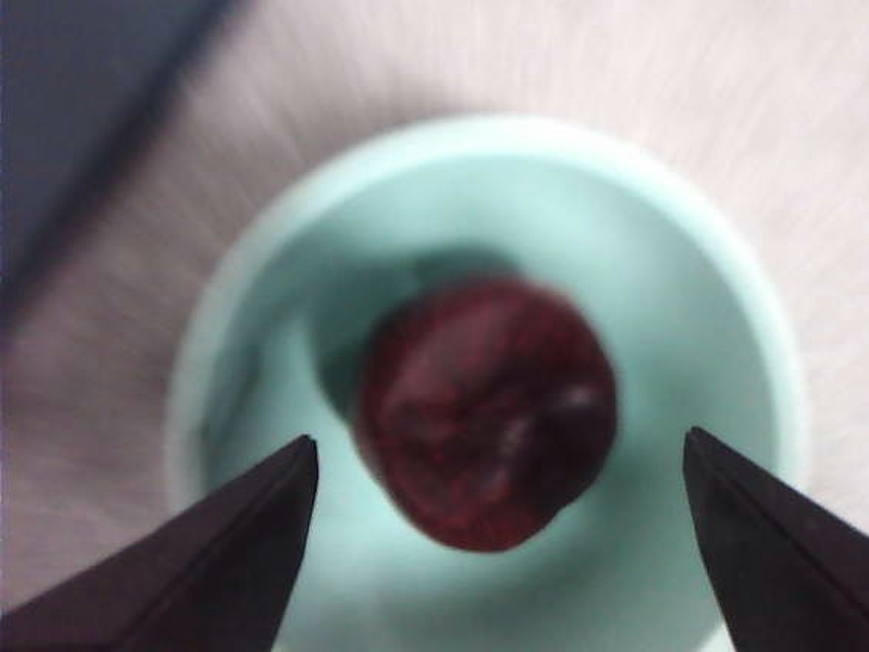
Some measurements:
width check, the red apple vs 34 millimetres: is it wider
Yes
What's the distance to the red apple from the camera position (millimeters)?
132 millimetres
